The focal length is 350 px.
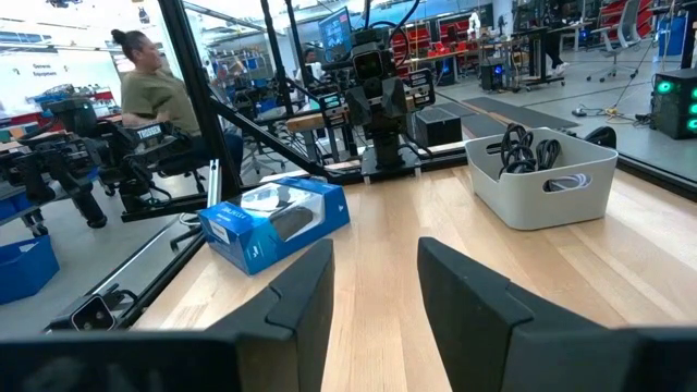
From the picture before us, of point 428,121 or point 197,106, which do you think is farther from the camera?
point 428,121

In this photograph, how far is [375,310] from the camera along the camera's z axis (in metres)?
0.369

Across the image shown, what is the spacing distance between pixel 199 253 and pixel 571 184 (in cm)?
55.7

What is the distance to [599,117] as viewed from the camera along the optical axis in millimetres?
3384

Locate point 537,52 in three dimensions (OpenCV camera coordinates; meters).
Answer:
(2.539, -1.938, 4.690)

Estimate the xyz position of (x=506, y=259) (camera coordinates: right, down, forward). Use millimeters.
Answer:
(183, 72, 406)

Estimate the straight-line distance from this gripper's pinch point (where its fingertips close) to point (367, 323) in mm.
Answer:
268

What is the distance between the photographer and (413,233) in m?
0.508

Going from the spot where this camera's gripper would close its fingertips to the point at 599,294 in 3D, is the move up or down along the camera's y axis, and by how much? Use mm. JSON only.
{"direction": "down", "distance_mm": 72}

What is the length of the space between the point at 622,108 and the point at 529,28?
169.1 cm

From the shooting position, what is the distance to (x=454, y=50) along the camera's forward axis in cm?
474.3

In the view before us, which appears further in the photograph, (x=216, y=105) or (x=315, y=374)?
(x=216, y=105)

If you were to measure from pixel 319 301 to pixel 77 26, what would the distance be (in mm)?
5355

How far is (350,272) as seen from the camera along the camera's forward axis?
0.446 meters

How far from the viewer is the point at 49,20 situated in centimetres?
381.3

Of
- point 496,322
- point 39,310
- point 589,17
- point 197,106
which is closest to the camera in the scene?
point 496,322

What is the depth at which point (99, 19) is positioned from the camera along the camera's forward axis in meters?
4.116

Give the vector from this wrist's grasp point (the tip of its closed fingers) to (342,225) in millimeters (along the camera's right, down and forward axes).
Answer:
(-20, 28, 467)

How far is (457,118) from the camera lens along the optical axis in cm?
235.8

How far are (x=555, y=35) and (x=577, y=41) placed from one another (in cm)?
58.6

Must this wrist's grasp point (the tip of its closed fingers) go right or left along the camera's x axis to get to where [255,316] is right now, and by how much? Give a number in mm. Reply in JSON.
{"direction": "left", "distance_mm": 26}

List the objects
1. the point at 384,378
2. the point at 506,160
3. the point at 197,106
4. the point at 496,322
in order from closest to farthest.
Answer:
the point at 496,322, the point at 384,378, the point at 506,160, the point at 197,106

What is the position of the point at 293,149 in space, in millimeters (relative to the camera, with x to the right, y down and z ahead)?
(-119, -104, 770)

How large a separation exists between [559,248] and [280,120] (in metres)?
2.076

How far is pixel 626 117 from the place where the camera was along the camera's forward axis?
10.814ft

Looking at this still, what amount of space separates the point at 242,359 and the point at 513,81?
5577mm

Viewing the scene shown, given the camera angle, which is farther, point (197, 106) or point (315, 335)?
point (197, 106)
